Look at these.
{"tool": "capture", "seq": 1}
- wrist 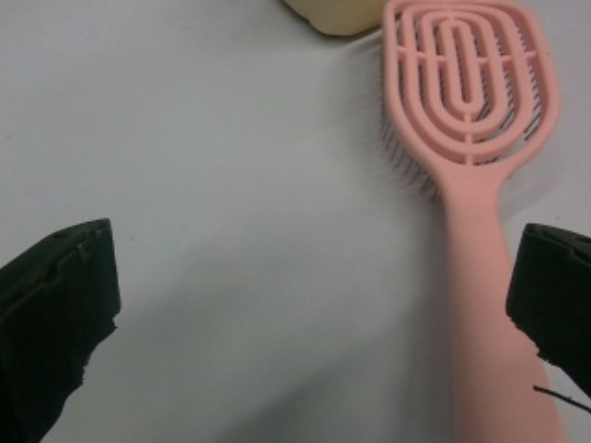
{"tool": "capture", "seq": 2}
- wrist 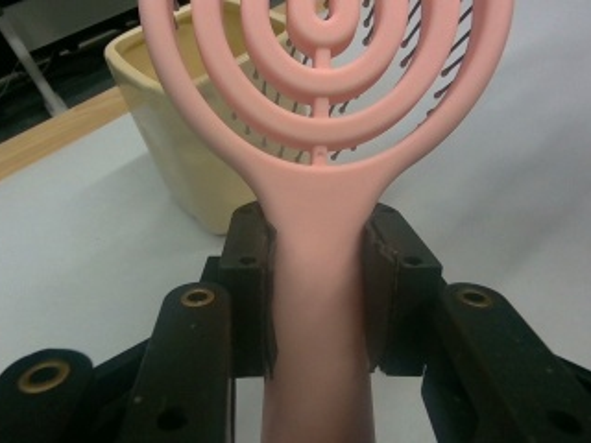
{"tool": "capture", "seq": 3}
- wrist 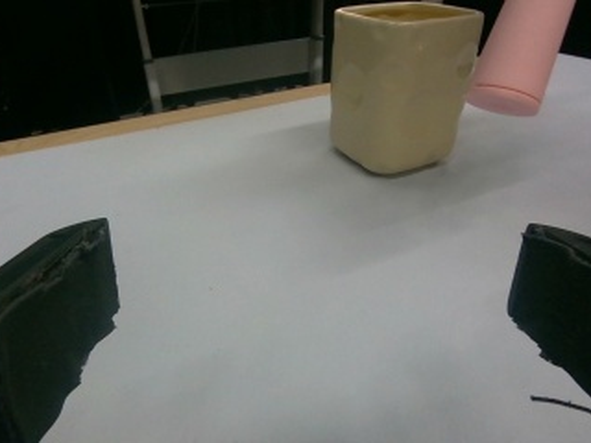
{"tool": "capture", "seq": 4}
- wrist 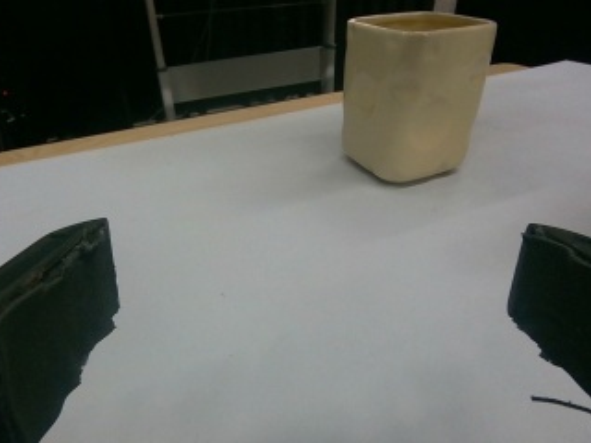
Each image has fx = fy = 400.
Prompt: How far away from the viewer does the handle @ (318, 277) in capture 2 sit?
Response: 3.0 inches

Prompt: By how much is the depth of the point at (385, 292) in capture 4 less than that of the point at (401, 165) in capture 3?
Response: 3.4 inches

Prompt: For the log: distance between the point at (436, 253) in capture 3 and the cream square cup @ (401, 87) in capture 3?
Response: 4.4 inches

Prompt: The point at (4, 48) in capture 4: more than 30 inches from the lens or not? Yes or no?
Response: Yes

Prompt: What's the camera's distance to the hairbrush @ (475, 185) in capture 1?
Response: 6.5 inches

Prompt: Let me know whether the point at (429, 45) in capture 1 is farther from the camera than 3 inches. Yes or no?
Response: Yes

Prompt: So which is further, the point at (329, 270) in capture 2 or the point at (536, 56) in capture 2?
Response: The point at (536, 56) in capture 2

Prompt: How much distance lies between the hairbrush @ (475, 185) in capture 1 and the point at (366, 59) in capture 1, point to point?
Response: 4.4 inches

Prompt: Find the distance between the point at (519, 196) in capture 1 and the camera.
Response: 7.5 inches

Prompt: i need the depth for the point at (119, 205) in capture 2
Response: 11.4 inches

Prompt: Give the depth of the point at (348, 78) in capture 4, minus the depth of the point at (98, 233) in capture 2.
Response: 1.7 inches

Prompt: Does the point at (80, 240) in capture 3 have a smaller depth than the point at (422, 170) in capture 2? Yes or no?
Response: Yes

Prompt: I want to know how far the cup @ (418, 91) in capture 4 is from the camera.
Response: 10.6 inches

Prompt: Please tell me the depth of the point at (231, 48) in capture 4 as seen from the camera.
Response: 67.3 inches

